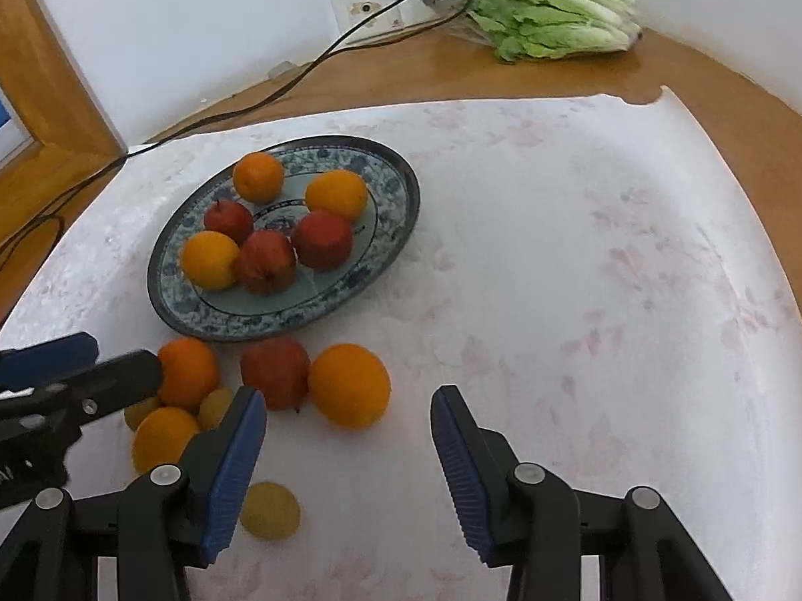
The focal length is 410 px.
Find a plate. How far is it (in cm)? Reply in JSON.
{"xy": [214, 315], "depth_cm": 21.9}
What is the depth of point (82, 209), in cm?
40.6
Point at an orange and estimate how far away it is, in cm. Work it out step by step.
Location: (347, 376)
Endpoints: (319, 355), (380, 416)
Span in pixels = √((380 - 319)² + (416 - 355)²) = 86 px
Physical span ≈ 3.4 cm
Distance = focal length × physical span / span in pixels = 410 × 3.4 / 86 = 16.2 cm
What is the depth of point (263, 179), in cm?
25.8
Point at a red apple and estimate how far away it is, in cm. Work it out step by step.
Location: (266, 261)
Endpoints: (265, 230), (265, 295)
Span in pixels = 295 - 230 = 65 px
Physical span ≈ 3.4 cm
Distance = focal length × physical span / span in pixels = 410 × 3.4 / 65 = 21.4 cm
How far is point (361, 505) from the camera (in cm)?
14.5
